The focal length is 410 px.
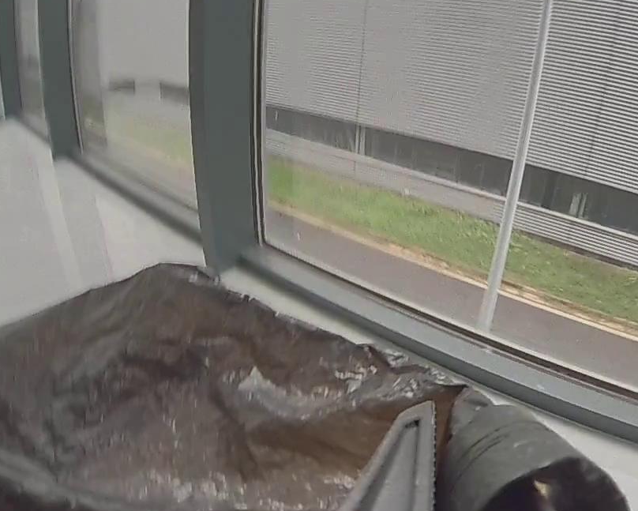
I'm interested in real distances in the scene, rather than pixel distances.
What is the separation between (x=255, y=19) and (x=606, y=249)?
2.624 ft

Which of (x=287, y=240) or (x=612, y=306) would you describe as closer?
(x=612, y=306)

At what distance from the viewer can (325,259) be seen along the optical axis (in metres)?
0.97

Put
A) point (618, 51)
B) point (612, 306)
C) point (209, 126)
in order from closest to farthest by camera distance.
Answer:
point (618, 51), point (612, 306), point (209, 126)

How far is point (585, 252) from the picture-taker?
0.58m

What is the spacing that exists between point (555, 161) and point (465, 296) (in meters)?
0.32

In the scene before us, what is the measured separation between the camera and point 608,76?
451mm

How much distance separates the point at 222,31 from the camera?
2.407 feet

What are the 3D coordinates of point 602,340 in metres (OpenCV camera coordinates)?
(0.497, 0.171, 0.625)

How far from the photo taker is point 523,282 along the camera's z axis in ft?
2.23

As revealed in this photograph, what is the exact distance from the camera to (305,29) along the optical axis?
745mm

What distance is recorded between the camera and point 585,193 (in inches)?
21.45

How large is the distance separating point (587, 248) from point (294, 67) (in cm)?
66.2

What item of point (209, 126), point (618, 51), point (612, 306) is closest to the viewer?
point (618, 51)

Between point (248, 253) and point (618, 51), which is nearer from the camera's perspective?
point (618, 51)

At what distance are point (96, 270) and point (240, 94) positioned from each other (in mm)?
639

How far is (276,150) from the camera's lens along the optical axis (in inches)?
36.26

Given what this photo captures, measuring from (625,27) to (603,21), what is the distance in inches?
1.32

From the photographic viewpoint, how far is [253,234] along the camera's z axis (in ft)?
3.51

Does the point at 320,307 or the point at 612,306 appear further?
the point at 320,307

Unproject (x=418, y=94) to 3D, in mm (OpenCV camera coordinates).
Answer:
(163, -276, 655)

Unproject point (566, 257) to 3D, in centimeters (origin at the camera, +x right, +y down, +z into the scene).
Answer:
(41.0, 1.4, 60.8)

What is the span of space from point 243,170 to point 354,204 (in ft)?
0.91
